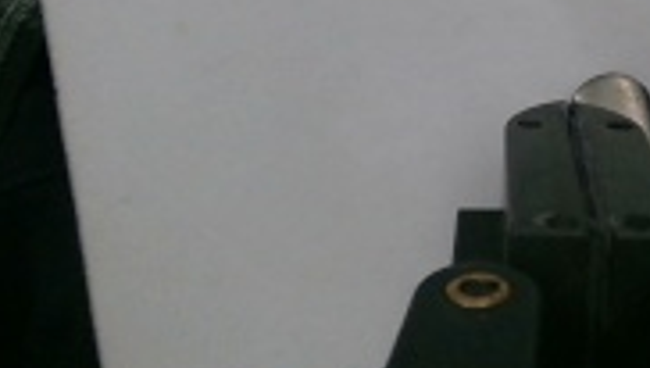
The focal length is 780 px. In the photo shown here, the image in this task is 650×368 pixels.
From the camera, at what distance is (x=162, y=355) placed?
122mm

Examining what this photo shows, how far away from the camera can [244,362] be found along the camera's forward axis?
11.8 cm

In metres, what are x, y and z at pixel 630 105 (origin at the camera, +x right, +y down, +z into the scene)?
(0.045, -0.011, 0.109)

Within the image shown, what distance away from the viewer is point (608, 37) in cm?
11.4

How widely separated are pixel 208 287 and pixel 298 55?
3.9 cm

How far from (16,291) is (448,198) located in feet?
0.473

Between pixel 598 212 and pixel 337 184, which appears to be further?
pixel 337 184

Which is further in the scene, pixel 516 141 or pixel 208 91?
pixel 208 91

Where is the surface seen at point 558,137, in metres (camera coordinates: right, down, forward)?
(0.027, -0.005, 0.087)

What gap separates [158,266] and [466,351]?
0.075m

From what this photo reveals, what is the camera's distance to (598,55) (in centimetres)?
11.3

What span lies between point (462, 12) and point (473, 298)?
6.7cm

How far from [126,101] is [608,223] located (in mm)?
91

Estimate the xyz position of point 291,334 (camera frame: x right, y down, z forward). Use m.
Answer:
(-0.004, 0.021, 0.117)

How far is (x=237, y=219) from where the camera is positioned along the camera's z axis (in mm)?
125

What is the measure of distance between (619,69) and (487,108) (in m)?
0.021

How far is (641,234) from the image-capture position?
6.8cm

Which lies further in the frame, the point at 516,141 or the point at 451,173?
the point at 451,173

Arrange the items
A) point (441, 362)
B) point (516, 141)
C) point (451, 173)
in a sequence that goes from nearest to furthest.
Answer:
point (441, 362), point (516, 141), point (451, 173)

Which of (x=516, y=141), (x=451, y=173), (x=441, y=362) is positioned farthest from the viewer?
(x=451, y=173)

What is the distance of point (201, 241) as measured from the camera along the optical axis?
12.6cm

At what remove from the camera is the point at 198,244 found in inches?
4.95

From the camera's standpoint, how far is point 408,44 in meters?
0.124
